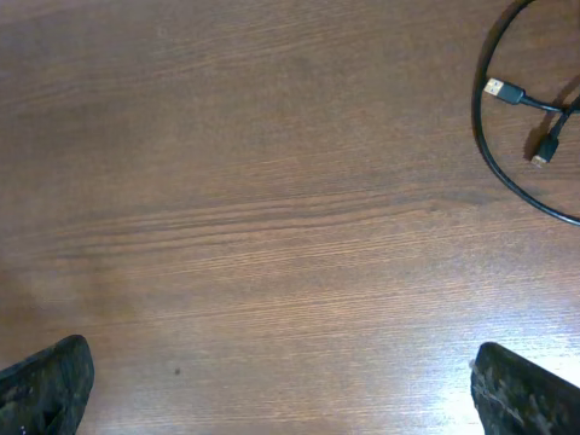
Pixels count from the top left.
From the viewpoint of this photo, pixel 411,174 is 0.368 meters away.
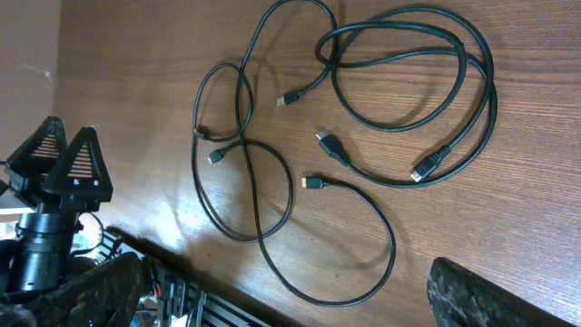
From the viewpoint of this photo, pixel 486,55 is 0.273 meters away.
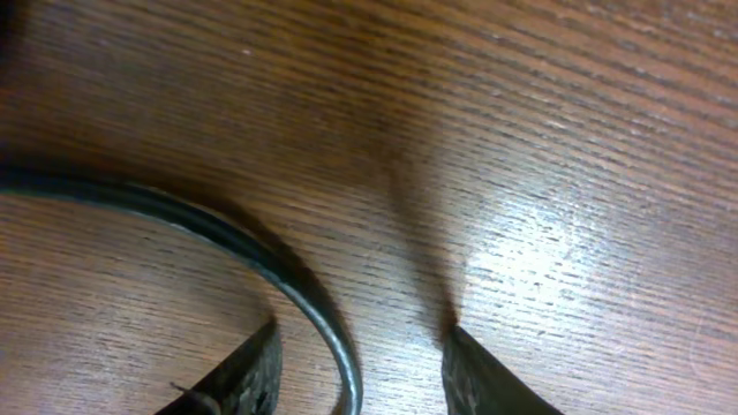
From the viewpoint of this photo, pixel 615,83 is 0.067 meters away.
